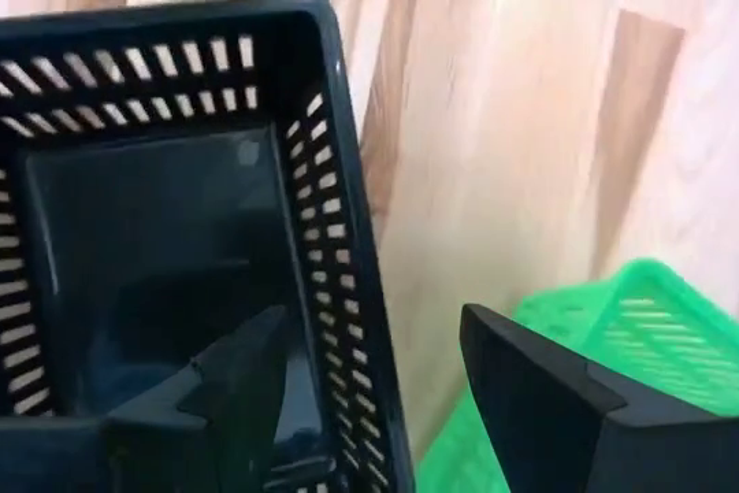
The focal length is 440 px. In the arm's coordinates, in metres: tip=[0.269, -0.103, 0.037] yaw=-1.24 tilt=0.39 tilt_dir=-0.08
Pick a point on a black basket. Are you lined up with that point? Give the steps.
Black basket: at (147, 233)
Where the gripper would land: (381, 327)
Gap right in the picture ~ -0.068 m
Gap up in the picture ~ 0.026 m
Picture right, in the arm's axes = (cos(yaw), sin(yaw)) = (cos(-1.24), sin(-1.24)) = (0.325, -0.946)
Picture up, in the arm's axes = (-sin(yaw), cos(yaw)) = (0.946, 0.325)
Move = gap right * picture right + gap up * picture up = -0.068 * (0.325, -0.946) + 0.026 * (0.946, 0.325) = (0.002, 0.073) m
Goal = tip + move = (0.269, -0.103) + (0.002, 0.073) = (0.271, -0.030) m
Distance to move = sqrt(0.002**2 + 0.073**2) = 0.073 m
Lined up (within 0.02 m)? 0.073 >= 0.02, so no
